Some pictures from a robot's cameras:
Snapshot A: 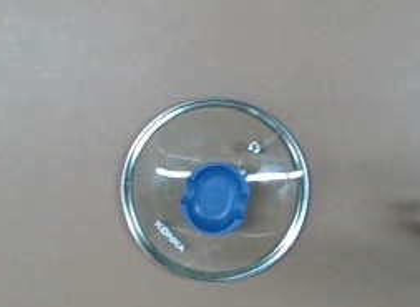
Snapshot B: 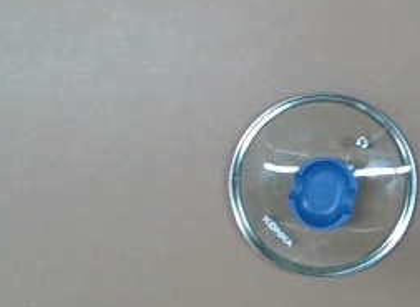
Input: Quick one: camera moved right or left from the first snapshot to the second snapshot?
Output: left
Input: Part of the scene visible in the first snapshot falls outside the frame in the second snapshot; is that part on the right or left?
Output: right
